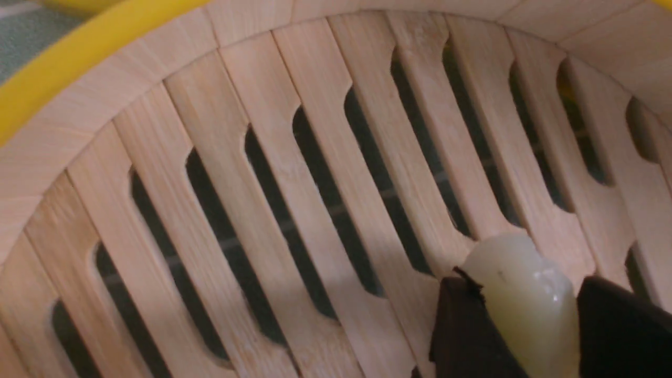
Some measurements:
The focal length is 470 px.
(1) how far away is the pale dumpling located at x=517, y=283 from the camera in this shot
No need to be exact.
Solution: 11 cm.
(2) What's the range from the camera to point x=516, y=108? No need to be exact.
Solution: 13 cm.
(3) distance from camera to point x=299, y=148? No need to be exact.
Solution: 12 cm.
(4) Distance of point x=394, y=296 from the lens? No need to be exact.
Solution: 13 cm.
(5) What's the distance between point x=520, y=130 and the pale dumpling located at x=517, y=283? No need to be exact.
Solution: 5 cm.
